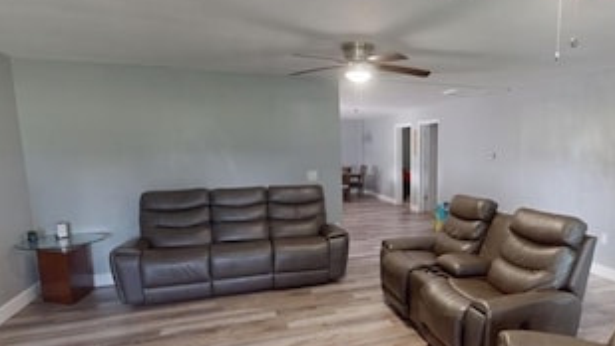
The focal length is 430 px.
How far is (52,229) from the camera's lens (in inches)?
192

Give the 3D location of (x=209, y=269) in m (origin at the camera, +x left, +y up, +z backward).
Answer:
(0.77, -0.87, -4.07)

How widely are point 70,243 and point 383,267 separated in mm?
2773

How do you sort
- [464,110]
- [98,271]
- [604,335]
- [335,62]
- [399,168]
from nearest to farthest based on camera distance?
[604,335], [335,62], [98,271], [464,110], [399,168]

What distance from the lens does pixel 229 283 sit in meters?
4.12

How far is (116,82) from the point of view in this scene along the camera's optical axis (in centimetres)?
487

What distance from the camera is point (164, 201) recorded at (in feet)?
15.1

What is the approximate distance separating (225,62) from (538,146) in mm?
3759

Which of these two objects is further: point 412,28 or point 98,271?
point 98,271

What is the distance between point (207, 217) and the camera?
183 inches

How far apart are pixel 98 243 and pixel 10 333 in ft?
4.27

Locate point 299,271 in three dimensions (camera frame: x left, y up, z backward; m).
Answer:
(0.00, -0.95, -4.19)

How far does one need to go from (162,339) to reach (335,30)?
8.29 ft

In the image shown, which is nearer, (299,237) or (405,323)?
(405,323)

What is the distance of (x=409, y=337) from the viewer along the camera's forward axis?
297cm

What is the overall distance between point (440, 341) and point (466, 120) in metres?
5.05

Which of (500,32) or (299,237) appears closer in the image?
(500,32)

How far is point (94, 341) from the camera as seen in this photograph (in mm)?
3445

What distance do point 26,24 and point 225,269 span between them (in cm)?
223

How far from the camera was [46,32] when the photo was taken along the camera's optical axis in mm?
3725

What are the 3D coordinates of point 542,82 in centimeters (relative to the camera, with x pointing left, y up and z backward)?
(-295, 114, -489)

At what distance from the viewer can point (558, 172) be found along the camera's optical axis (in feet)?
15.3

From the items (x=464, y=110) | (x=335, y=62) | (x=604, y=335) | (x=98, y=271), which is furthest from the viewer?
(x=464, y=110)
